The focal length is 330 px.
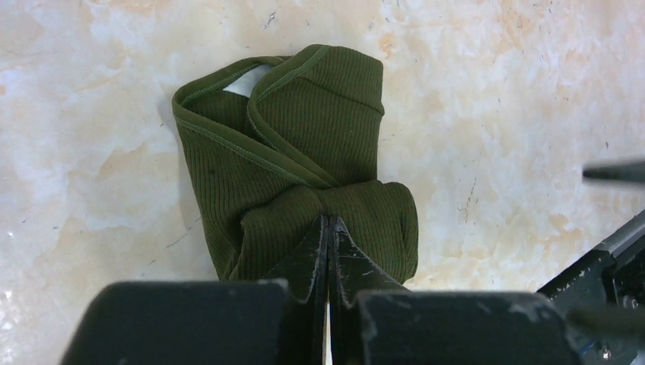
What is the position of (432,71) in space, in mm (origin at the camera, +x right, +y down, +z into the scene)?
(68, -73, 214)

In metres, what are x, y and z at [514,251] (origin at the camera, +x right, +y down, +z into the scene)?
(0.144, 0.053, 0.251)

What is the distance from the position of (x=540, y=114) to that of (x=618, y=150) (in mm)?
131

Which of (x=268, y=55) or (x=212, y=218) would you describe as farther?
(x=268, y=55)

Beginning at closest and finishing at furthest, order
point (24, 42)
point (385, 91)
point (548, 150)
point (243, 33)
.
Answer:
point (24, 42) < point (243, 33) < point (385, 91) < point (548, 150)

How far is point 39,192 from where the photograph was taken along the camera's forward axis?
0.409ft

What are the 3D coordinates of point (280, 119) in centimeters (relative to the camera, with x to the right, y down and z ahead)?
(-2.3, -3.1, 16.0)

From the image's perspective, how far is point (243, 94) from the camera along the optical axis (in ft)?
0.516

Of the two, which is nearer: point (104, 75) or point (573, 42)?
point (104, 75)

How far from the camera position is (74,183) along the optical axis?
0.129m

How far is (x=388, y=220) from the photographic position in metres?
0.158

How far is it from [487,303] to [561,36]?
339mm

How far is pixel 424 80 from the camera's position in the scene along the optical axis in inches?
8.29

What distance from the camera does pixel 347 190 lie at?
0.160 metres

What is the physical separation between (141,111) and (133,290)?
0.424ft

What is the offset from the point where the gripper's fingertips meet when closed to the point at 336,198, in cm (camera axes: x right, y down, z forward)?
(0.4, -1.2, 0.5)

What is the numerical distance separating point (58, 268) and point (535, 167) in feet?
1.013

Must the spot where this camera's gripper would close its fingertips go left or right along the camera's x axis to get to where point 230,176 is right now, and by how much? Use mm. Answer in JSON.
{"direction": "left", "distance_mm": 43}

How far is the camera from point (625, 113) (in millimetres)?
330

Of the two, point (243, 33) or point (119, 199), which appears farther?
point (243, 33)

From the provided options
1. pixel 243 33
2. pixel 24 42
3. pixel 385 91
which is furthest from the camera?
pixel 385 91

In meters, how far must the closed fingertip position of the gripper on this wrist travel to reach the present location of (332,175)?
0.031

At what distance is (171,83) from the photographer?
14.5 cm

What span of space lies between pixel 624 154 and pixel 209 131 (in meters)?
0.398

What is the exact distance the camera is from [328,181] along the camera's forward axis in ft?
0.540

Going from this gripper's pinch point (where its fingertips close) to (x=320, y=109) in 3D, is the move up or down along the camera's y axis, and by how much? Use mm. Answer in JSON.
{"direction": "up", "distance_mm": 56}

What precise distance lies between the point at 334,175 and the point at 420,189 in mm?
69
